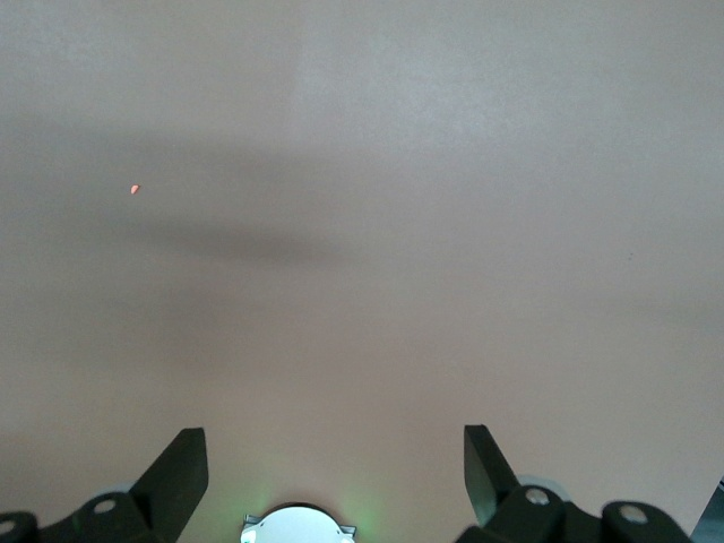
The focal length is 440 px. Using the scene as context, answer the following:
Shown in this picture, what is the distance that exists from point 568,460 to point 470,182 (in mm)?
487

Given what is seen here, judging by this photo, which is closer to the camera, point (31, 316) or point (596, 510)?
point (31, 316)

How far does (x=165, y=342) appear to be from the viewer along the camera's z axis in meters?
0.612

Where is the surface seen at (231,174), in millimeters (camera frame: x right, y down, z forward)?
(-165, -122, 540)

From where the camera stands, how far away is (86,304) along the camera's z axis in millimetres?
590

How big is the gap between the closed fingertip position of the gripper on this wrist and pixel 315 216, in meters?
0.421

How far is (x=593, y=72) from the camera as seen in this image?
1.682 feet

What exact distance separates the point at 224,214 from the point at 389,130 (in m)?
0.232

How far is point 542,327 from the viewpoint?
623mm

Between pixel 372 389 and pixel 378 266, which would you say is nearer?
pixel 378 266

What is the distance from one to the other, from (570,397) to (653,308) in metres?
0.176

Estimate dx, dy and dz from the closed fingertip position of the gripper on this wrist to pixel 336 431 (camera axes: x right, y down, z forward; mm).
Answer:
(-33, 183, 506)

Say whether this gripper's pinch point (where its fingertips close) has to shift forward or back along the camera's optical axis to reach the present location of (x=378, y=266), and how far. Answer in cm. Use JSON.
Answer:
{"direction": "forward", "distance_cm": 42.1}

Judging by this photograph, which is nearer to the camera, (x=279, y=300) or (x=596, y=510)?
(x=279, y=300)

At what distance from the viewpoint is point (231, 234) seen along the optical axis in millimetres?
565

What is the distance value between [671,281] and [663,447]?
29.1 centimetres

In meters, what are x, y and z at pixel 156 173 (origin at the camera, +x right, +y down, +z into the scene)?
(-0.257, -0.123, 0.536)

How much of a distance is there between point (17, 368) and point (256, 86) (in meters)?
0.523

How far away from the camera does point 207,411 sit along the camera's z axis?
2.137ft

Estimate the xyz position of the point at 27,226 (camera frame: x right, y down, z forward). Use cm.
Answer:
(-43.0, -5.9, 55.3)

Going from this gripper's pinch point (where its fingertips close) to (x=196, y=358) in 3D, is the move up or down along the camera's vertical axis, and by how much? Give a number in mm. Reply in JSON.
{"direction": "down", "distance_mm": 61}

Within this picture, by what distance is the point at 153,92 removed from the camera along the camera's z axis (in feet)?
1.660

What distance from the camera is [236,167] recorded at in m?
0.537

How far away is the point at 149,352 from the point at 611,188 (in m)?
0.662

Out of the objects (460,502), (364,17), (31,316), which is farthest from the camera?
(460,502)

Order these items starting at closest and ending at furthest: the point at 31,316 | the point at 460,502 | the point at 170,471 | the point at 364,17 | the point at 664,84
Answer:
the point at 170,471 < the point at 364,17 < the point at 664,84 < the point at 31,316 < the point at 460,502

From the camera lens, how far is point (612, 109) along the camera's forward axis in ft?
1.729
